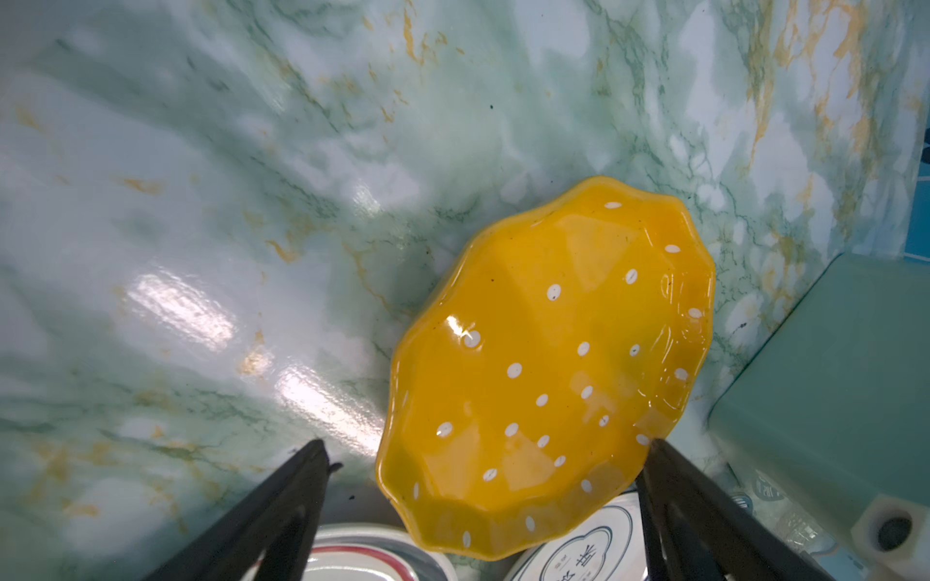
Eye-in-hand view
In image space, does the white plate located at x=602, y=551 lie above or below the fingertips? below
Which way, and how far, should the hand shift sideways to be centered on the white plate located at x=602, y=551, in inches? 3.9 in to the right
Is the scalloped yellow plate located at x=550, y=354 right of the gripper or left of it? right
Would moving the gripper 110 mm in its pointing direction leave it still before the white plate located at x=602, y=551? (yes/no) no
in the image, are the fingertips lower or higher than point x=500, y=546 higher
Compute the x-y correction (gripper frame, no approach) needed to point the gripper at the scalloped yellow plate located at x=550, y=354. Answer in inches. 1.4 in to the right / 1.0 in down
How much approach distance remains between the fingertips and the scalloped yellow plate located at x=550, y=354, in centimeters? 7.3 cm
